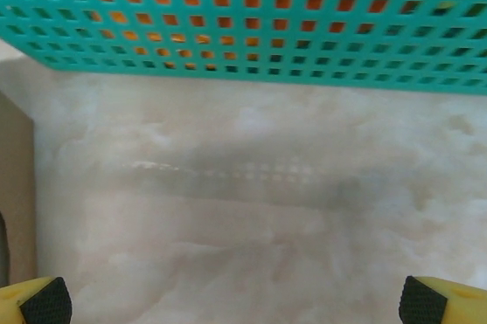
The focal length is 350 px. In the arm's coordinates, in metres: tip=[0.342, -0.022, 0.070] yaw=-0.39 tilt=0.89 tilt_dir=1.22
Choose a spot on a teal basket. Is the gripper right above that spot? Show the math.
Teal basket: pixel (234, 22)
Where the gripper would land: (244, 306)
Offset right in the picture ≈ 0.000 m
Offset up in the picture ≈ 0.097 m
Picture right, in the arm's axes = (cos(yaw), sin(yaw)) = (cos(-0.39), sin(-0.39)) = (0.925, -0.380)
Picture up, in the arm's axes = (-sin(yaw), cos(yaw)) = (0.380, 0.925)
Move = offset right * picture right + offset up * picture up = 0.000 * (0.925, -0.380) + 0.097 * (0.380, 0.925) = (0.037, 0.090) m
New position = tip + move = (0.342, -0.022) + (0.037, 0.090) = (0.379, 0.068) m
Distance to move = sqrt(0.037^2 + 0.090^2) = 0.097 m
Lined up (within 0.02 m)? 0.097 >= 0.02, so no
